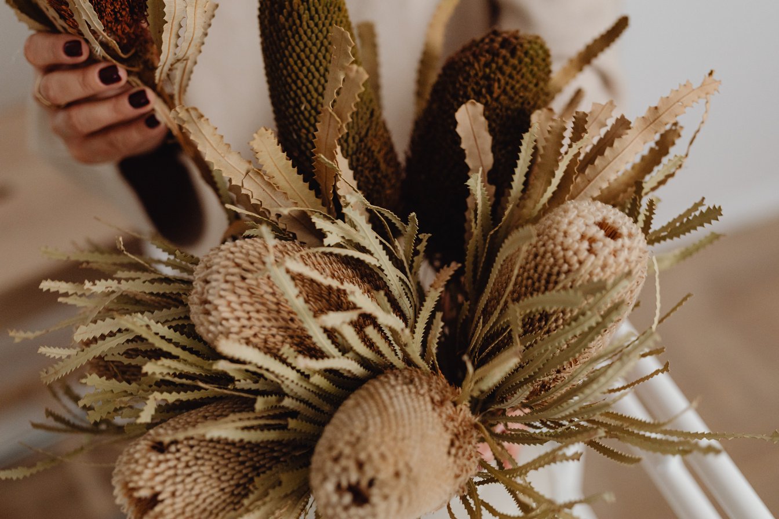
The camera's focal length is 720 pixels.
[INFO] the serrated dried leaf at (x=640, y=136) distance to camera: 36.7 cm
